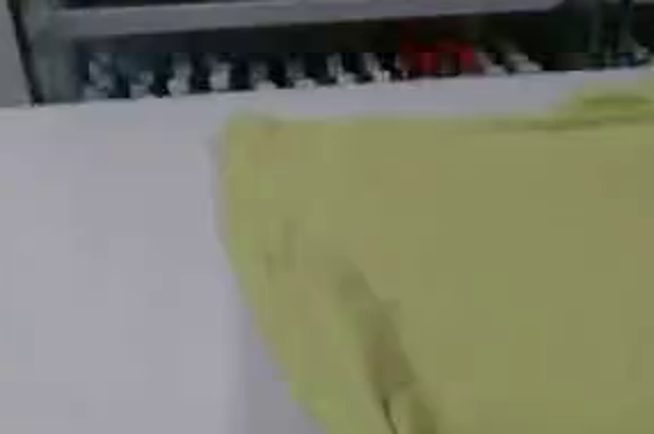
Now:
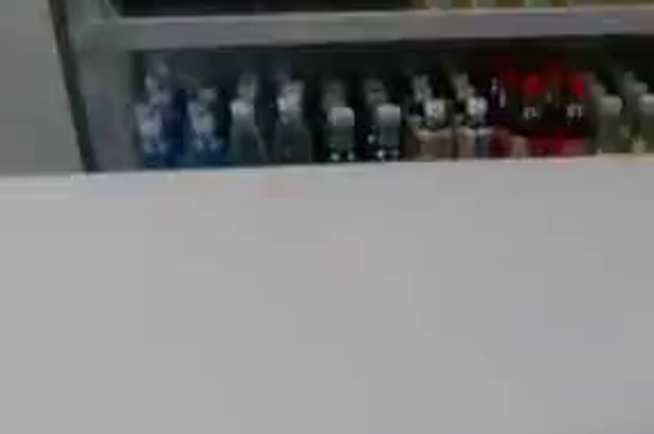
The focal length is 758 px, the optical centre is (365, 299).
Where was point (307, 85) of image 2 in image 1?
[234, 65]
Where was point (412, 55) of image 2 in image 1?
[325, 37]
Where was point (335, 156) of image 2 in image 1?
hidden
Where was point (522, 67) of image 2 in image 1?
[418, 44]
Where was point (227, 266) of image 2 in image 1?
[178, 149]
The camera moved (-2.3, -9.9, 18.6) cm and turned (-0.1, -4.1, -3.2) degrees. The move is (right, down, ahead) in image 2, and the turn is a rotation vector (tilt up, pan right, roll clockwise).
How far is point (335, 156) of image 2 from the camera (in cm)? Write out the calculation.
Match in image 1: hidden, so can't triangulate
Depth by eye ≈ 120.1 cm
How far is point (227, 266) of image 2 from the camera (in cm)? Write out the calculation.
Match in image 1: (178, 149)
Lens distortion: small
Corrected for the turn = (178, 149) rotated by (0.1, 4.1, 3.2) degrees = (243, 141)
Parallax in y = 141 − 266 = -125 px
Pixels from centre = 141 − 299 = -158 px
Depth = (focal length × move down − pixels from centre × move ahead) / parallax = (758 × (-9.9) − (-158) × 18.6) / (-125) = (-7504.2 − (-2938.8)) / (-125) = -4565.4 / (-125) = 36.5 cm
